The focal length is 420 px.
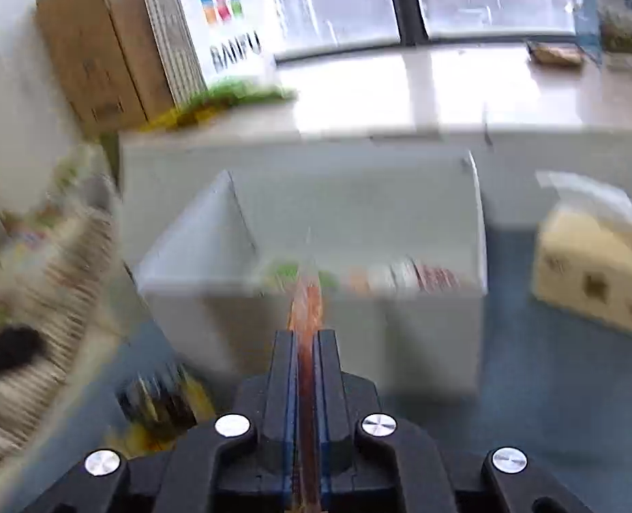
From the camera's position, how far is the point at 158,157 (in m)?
0.652

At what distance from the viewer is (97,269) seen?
0.182 metres

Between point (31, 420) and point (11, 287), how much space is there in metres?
0.063

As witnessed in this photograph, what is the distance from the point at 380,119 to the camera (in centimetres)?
51.9

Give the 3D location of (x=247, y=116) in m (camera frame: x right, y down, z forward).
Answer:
(-0.115, -0.236, 0.674)

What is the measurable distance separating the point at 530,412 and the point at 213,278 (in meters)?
0.349

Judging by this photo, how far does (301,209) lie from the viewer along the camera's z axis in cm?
49.4

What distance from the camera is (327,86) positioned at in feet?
2.395

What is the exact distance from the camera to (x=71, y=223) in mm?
171

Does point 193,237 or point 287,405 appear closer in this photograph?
point 287,405

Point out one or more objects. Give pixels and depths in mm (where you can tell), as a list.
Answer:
- orange snack packet [308, 309]
- blue table [581, 377]: 295 mm
- tissue box [605, 265]: 300 mm
- white open box [363, 214]: 474 mm

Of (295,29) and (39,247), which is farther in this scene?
(295,29)

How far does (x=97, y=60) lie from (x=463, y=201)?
0.784 meters

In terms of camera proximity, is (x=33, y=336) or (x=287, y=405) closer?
(x=287, y=405)

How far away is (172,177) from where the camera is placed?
2.186 feet

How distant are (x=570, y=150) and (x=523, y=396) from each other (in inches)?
10.91

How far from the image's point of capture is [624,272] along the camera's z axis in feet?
0.938

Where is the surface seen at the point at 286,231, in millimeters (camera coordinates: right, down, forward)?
(-36, -31, 520)
